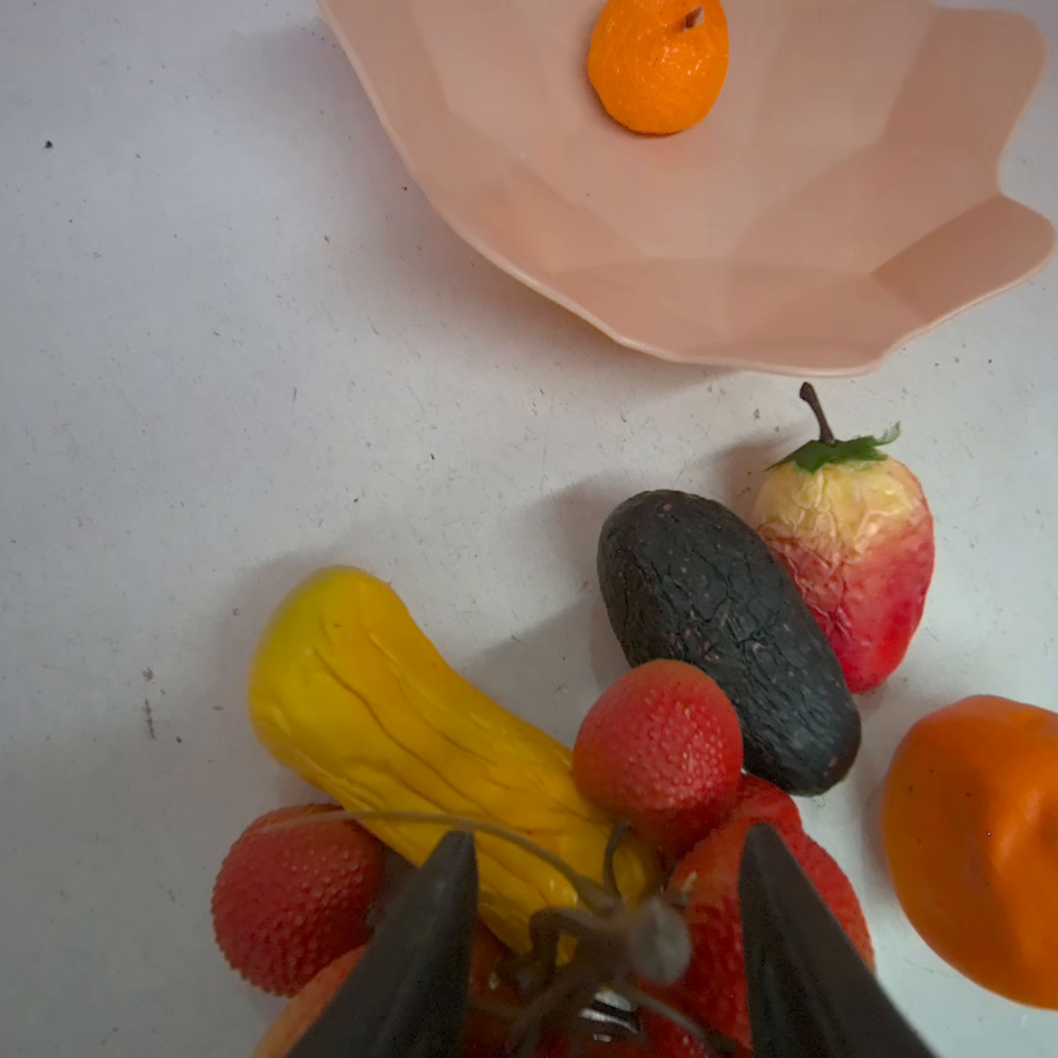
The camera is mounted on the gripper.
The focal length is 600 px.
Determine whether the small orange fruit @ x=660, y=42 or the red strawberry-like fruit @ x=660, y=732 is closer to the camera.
red strawberry-like fruit
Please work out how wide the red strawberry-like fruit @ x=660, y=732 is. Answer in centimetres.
3.6
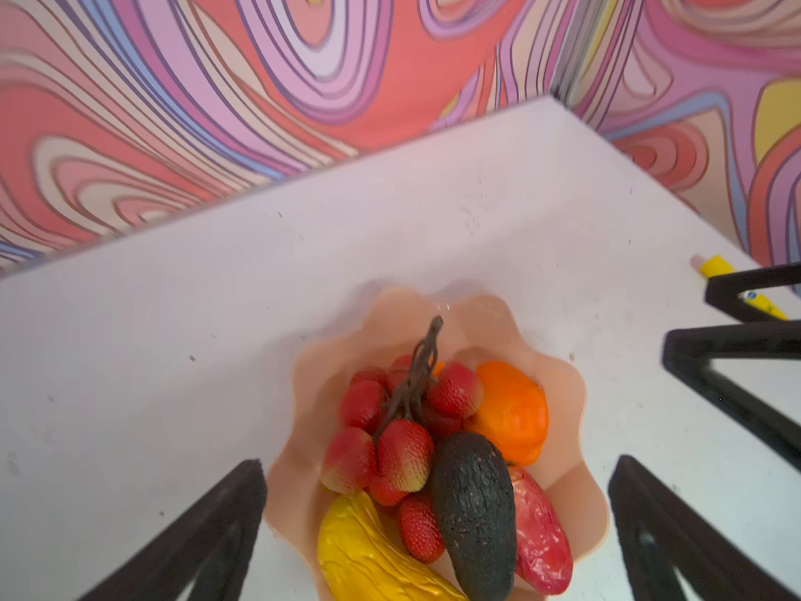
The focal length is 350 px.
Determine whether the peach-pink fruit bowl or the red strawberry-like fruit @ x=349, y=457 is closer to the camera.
red strawberry-like fruit
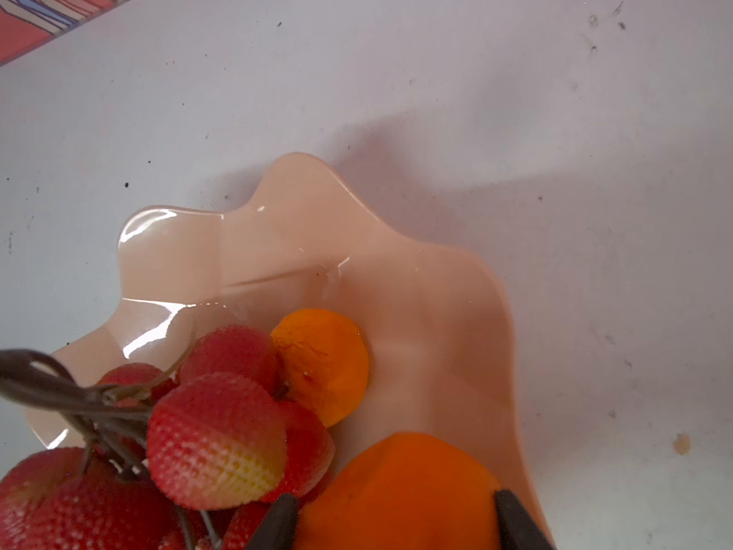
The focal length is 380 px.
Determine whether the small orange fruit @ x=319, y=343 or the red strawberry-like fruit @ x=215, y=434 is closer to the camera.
red strawberry-like fruit
